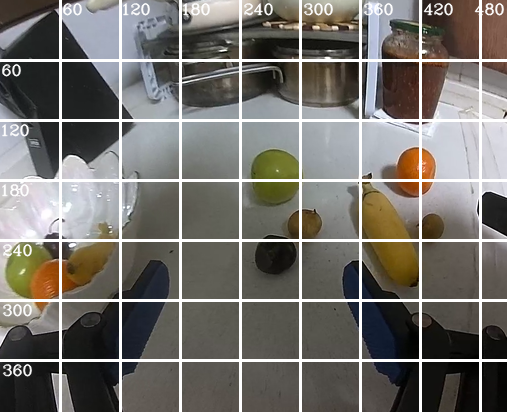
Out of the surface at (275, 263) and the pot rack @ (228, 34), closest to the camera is the surface at (275, 263).
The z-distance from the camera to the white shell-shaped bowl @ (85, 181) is 247 millimeters.
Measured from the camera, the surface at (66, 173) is 246 millimeters away.
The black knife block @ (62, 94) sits 285 millimeters from the camera.
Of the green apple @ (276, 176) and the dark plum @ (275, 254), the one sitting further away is the green apple.
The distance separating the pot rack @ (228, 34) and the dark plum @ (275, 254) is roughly 326 millimeters.
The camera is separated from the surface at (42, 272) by 153 millimeters.
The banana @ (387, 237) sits 189 millimeters from the camera.
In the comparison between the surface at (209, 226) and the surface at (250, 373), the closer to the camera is the surface at (250, 373).
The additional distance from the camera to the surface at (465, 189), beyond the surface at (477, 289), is 82 millimeters.
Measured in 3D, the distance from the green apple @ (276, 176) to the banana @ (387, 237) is 104 millimeters.
